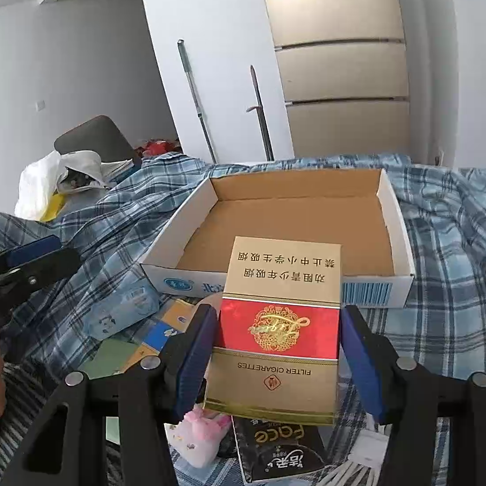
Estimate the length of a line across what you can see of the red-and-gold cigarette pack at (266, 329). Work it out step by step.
Physical size ≈ 5.1 cm
Edges: (220, 326), (338, 335)
Size in the image = √((338 - 220)² + (335 - 326)²) = 118 px
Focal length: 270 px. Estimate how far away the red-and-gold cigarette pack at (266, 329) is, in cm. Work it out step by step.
Depth = focal length · physical size / size in the image = 270 · 5.1 / 118 = 11.7 cm
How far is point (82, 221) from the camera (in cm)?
36.3
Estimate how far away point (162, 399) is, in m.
0.06
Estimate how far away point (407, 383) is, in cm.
6.5
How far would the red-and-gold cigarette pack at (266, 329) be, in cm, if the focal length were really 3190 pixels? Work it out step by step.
Depth = focal length · physical size / size in the image = 3190 · 5.1 / 118 = 137.9 cm
